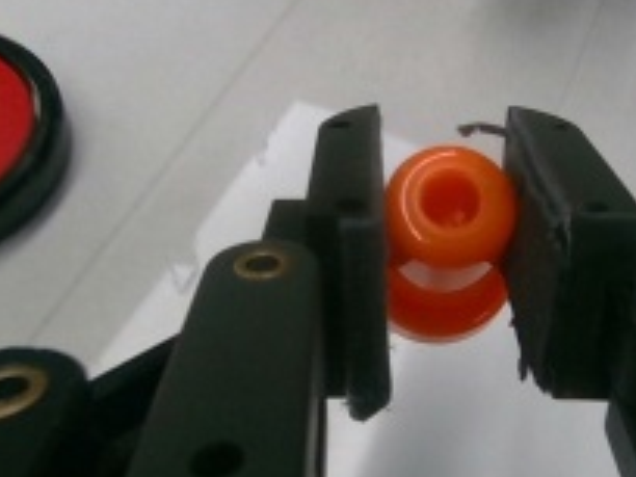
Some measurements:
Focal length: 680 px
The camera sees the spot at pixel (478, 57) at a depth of 215 mm.
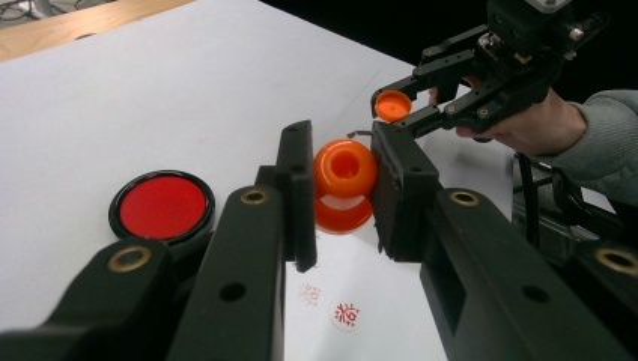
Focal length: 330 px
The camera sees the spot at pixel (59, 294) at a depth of 187 mm.
